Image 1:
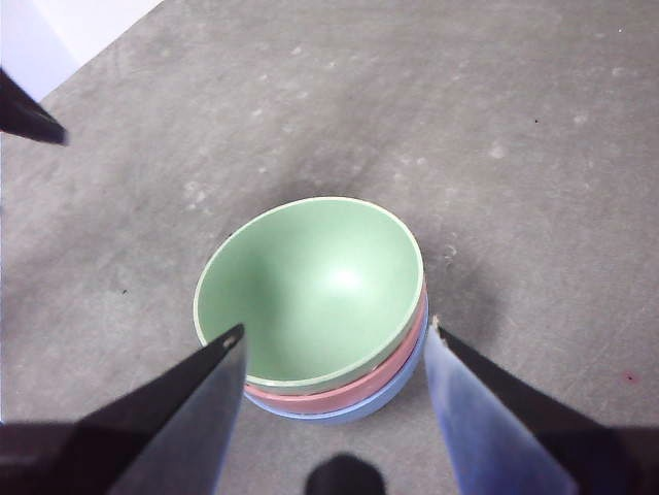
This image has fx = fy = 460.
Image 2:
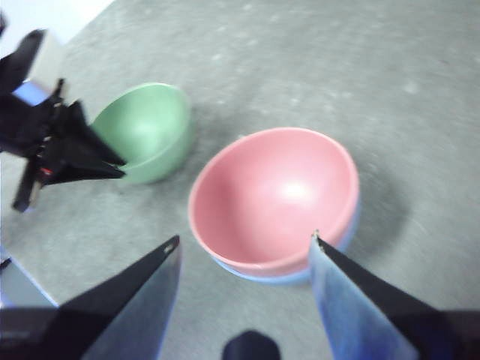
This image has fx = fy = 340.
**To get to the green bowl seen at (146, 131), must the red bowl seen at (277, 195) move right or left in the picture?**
Left

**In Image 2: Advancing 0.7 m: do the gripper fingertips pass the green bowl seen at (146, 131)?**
Yes

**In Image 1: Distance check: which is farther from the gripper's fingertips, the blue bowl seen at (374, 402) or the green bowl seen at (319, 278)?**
The green bowl

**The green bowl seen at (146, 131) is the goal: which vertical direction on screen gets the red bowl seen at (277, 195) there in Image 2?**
Up

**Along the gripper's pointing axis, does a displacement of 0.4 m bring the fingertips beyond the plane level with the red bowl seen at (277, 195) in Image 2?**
Yes

